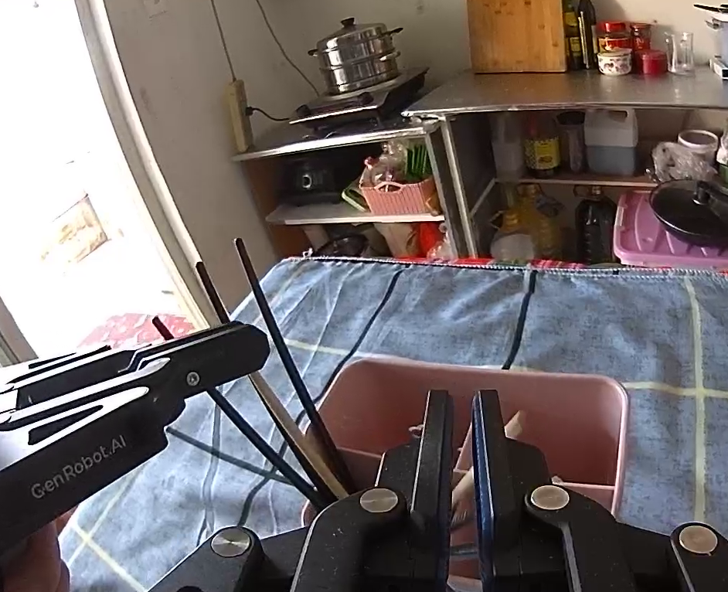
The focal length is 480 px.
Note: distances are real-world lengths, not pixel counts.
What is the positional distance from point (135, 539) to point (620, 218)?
1340 millimetres

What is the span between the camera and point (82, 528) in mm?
391

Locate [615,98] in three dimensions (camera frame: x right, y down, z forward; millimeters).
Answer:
(564, -464, 920)

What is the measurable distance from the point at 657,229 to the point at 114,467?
1.327 m

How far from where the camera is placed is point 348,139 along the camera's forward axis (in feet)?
4.127

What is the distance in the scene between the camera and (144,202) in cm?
137.1

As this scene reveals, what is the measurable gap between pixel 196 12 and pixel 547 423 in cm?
156.1

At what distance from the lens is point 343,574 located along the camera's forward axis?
63 millimetres

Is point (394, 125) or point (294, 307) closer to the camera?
point (294, 307)

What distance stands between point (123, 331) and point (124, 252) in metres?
1.321

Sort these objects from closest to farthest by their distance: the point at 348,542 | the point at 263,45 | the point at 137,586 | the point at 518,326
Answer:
the point at 348,542 < the point at 137,586 < the point at 518,326 < the point at 263,45

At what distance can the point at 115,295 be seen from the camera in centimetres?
273.7

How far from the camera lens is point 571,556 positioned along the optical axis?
0.197 feet

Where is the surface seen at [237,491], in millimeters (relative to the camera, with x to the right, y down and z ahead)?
(-116, 167, 382)

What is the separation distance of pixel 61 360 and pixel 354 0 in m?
1.686

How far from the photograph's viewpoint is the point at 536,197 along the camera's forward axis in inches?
58.57

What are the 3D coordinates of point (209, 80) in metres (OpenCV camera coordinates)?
(-0.525, -0.677, 1.375)

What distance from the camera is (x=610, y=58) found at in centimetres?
105.4

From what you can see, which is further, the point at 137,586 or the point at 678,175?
the point at 678,175

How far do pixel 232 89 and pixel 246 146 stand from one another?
0.658ft

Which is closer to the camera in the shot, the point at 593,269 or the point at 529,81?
the point at 593,269

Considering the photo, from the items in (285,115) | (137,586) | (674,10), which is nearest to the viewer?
(137,586)

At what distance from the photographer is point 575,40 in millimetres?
1161
